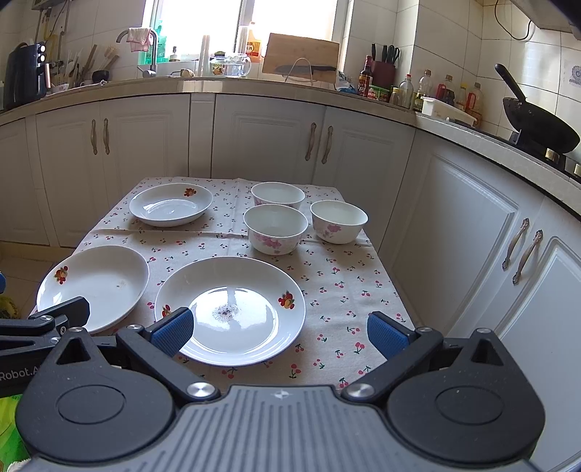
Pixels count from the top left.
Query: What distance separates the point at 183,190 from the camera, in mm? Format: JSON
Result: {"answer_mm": 587}
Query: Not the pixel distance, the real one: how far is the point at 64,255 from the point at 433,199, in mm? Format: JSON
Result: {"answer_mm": 1667}
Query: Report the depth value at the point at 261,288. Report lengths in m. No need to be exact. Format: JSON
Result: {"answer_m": 0.36}
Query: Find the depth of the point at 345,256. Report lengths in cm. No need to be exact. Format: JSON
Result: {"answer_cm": 47}
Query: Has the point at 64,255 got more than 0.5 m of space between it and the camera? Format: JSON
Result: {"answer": true}
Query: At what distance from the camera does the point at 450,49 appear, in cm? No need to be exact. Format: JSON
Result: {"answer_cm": 86}
